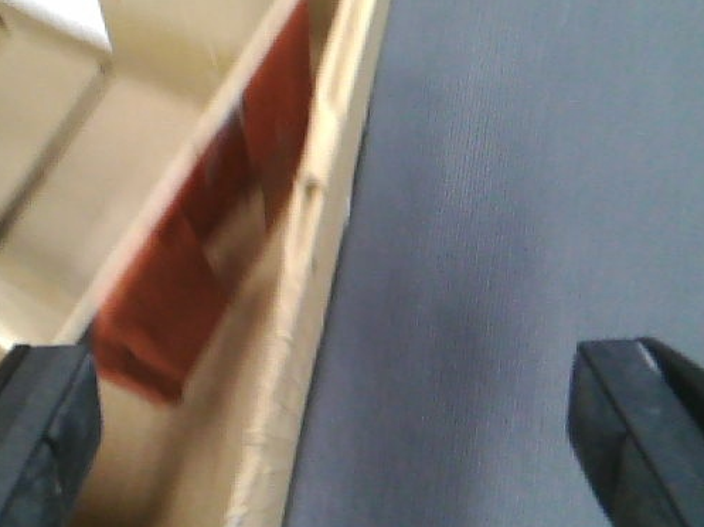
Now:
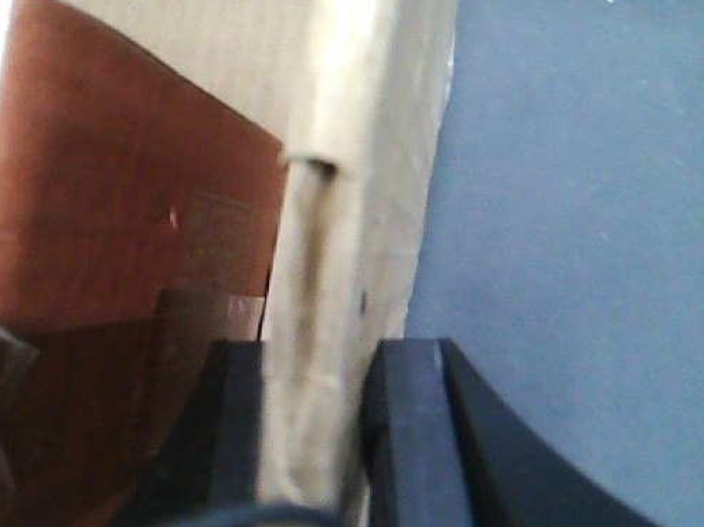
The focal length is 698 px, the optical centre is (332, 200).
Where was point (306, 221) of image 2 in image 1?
moved
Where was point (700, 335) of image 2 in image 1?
[671, 86]
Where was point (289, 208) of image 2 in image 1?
moved
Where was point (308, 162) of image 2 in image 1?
moved
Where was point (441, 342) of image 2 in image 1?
on the gripper
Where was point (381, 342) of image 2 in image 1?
on the gripper
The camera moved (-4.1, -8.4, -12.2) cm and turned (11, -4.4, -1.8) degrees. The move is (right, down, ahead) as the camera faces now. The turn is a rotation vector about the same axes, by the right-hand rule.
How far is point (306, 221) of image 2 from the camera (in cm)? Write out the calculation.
In image 1: it moved, so can't triangulate
Estimated depth ≈ 8.8 cm
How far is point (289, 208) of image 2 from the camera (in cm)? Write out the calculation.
In image 1: it moved, so can't triangulate
Estimated depth ≈ 8.8 cm
